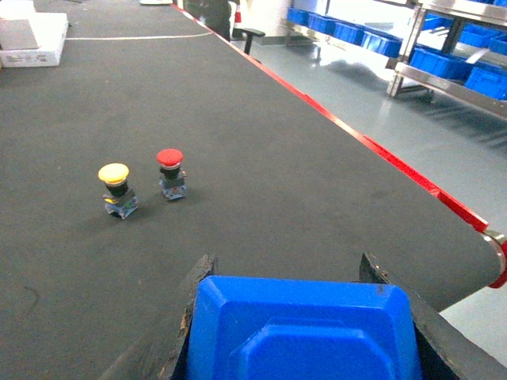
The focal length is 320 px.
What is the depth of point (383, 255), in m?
0.471
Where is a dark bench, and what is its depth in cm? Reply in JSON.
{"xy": [261, 151], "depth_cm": 67.8}
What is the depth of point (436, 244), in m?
0.499
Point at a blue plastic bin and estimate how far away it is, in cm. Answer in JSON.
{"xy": [301, 333], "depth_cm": 5.9}
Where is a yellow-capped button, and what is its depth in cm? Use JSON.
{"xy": [117, 189], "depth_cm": 45.4}
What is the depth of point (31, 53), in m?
0.937
